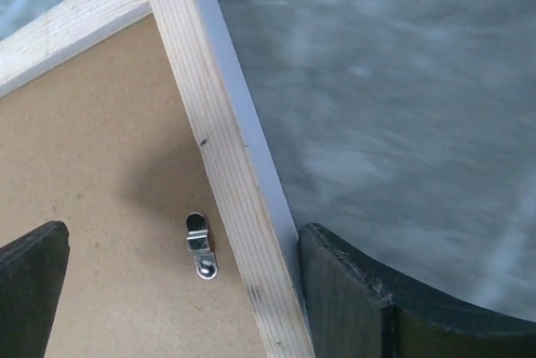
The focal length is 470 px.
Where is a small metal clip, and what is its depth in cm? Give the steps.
Pixel: (196, 222)
Endpoints: (193, 213), (208, 279)
Apparent size = sqrt((208 - 193)**2 + (279 - 213)**2) = 68 px
True size ~ 2.3 cm
Distance from the camera = focal length * true size / apparent size = 470 * 2.3 / 68 = 15.9 cm
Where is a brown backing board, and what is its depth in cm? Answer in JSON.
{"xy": [71, 155], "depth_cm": 17.7}
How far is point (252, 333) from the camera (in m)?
0.154
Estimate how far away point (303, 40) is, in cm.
14.9
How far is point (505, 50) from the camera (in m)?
0.127
